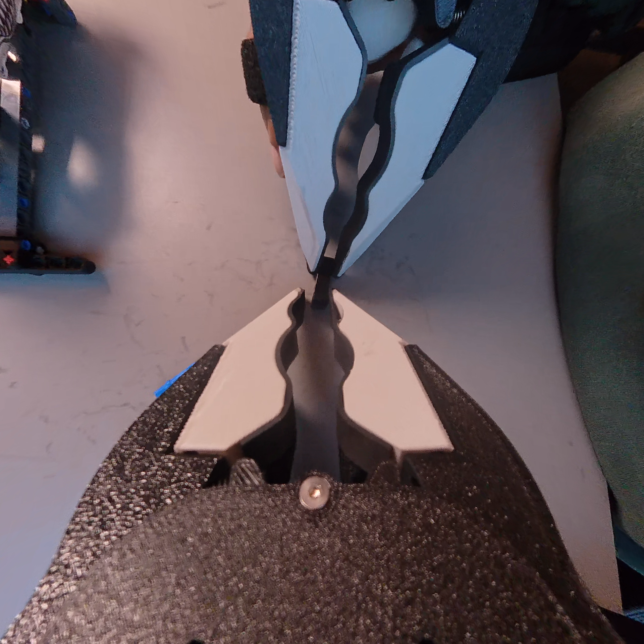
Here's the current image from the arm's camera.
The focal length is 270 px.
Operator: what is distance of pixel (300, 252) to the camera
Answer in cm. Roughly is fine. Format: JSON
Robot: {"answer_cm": 16}
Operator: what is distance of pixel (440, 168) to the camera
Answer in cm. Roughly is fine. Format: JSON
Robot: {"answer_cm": 19}
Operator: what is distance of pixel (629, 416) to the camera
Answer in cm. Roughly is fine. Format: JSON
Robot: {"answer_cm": 15}
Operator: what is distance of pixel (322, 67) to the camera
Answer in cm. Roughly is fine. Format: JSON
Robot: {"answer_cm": 9}
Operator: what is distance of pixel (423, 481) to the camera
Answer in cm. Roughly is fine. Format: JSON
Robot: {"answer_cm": 6}
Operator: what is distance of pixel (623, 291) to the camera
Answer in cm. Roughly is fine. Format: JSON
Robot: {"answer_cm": 15}
